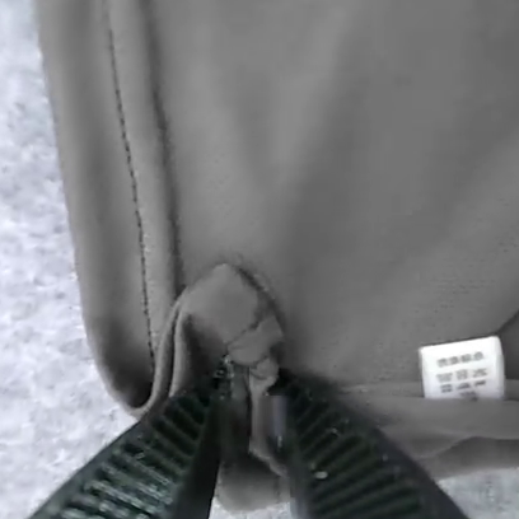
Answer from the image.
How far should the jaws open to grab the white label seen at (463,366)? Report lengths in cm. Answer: I'd estimate 1.7 centimeters.
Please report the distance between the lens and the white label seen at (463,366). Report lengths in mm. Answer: 119 millimeters or so.
